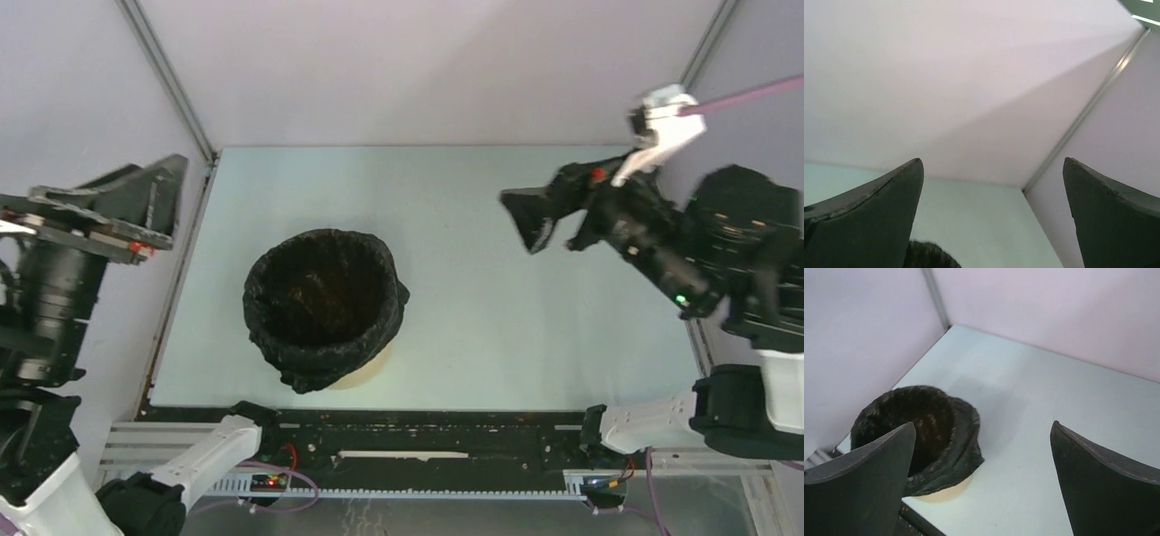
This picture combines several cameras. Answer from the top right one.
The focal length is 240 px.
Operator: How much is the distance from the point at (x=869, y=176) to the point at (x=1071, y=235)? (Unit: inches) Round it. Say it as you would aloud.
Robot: thirty-four inches
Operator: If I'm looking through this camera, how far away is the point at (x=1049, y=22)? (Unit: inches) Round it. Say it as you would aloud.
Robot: thirty-one inches
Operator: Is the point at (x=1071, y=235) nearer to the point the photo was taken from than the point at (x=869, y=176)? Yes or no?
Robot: no
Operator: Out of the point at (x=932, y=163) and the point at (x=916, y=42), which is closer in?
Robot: the point at (x=916, y=42)
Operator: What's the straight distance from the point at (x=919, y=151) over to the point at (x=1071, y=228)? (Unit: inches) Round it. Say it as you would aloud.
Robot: twenty-nine inches
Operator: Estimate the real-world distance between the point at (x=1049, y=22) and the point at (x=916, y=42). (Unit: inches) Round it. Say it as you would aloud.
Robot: seventeen inches
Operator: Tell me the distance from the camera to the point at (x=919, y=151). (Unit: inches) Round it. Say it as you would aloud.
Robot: thirty-seven inches
